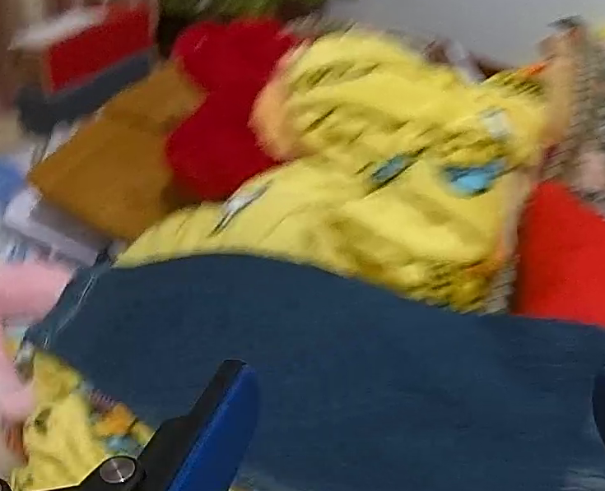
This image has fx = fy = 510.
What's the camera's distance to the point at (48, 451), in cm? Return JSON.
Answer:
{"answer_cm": 30.2}
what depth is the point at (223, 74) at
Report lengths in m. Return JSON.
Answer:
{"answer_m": 0.506}
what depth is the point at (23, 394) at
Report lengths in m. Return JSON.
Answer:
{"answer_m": 0.399}
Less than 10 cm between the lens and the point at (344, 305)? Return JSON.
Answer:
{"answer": false}
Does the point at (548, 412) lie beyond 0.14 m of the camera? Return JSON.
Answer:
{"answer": true}
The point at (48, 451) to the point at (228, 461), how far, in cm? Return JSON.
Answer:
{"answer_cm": 28.2}
